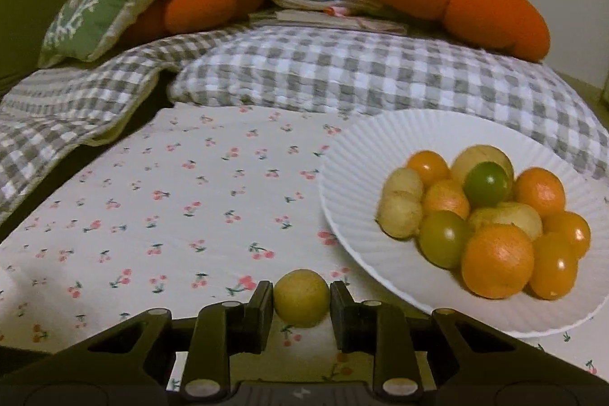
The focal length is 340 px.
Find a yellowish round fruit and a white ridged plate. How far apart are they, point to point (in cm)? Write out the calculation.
Yellowish round fruit: pixel (302, 297), depth: about 13.5 cm
White ridged plate: pixel (376, 145), depth: about 24.2 cm
Offset in the image plane: about 10.2 cm
Depth offset = 24.2 - 13.5 = 10.7 cm
Distance = sqrt(offset in the image plane^2 + depth offset^2) = sqrt(10.2^2 + 10.7^2) = 14.8 cm
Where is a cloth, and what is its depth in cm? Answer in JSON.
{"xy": [204, 205], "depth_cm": 25.8}
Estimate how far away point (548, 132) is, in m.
0.274
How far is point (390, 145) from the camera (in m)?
0.247
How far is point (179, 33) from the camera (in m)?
0.510
